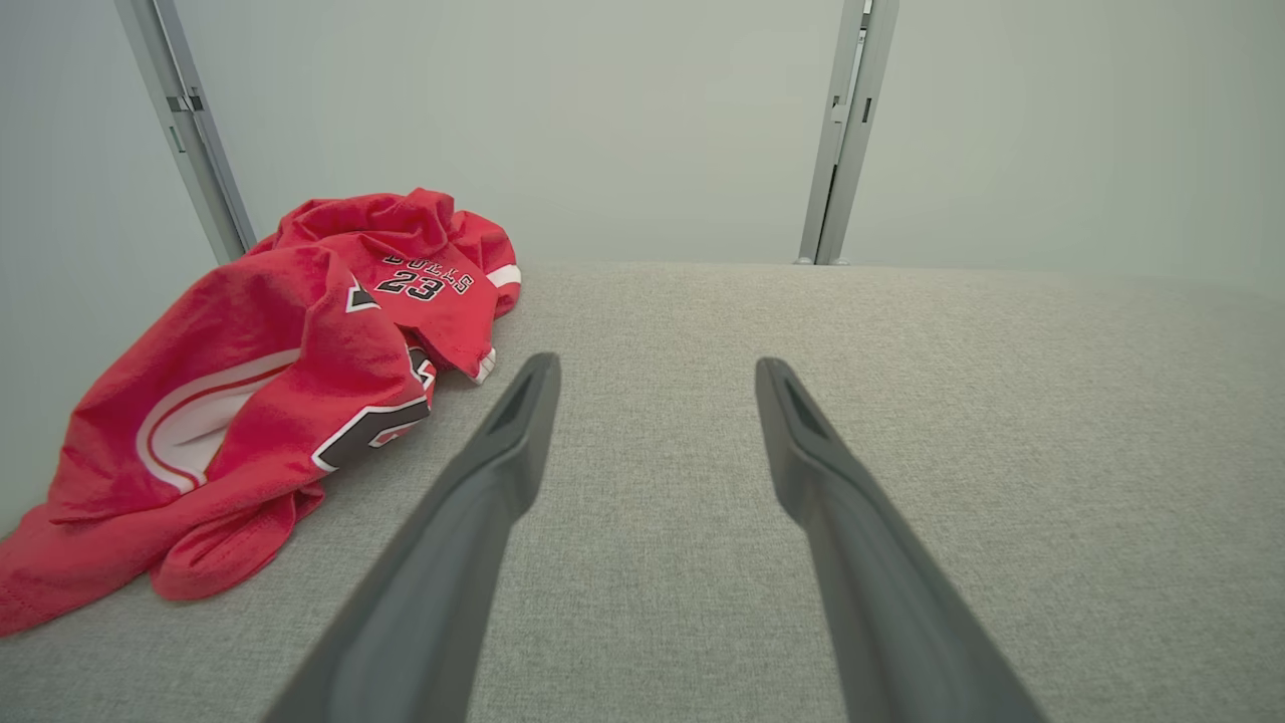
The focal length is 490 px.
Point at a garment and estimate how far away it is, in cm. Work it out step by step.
Location: (274, 380)
Edge pixels: (157, 321), (314, 506)
Apparent size = √((314 - 157)² + (506 - 321)²) = 243 px
True size ≈ 10.7 cm
Distance from the camera = focal length × true size / apparent size = 490 × 10.7 / 243 = 21.6 cm
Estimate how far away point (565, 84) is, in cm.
73.4
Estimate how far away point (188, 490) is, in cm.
22.5
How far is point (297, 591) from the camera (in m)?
0.203
